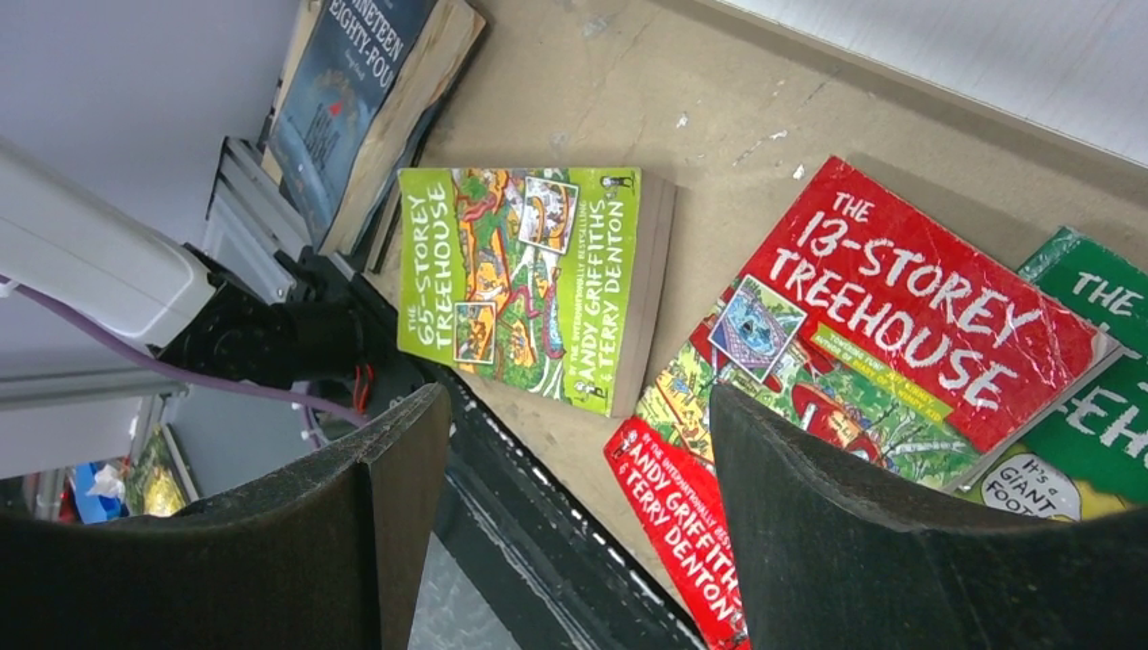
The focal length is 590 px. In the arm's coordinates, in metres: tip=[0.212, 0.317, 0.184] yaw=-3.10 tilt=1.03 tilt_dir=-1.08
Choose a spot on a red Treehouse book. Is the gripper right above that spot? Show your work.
Red Treehouse book: at (879, 332)
Spot straight below the gripper: (769, 364)
Gap right in the image ≈ 0.048 m
Gap up in the image ≈ 0.015 m
Image right, in the arm's axes = (cos(yaw), sin(yaw)) = (cos(-3.10), sin(-3.10)) = (-0.999, -0.042)
Image up, in the arm's axes = (-sin(yaw), cos(yaw)) = (0.042, -0.999)
Move = gap right × image right + gap up × image up = 0.048 × (-0.999, -0.042) + 0.015 × (0.042, -0.999) = (-0.047, -0.017) m
Goal = tip + move = (0.212, 0.317) + (-0.047, -0.017) = (0.165, 0.300) m
Length of the move = √((-0.047)² + (-0.017)²) = 0.050 m
Lined up (within 0.02 m)? 0.050 ≥ 0.02, so no
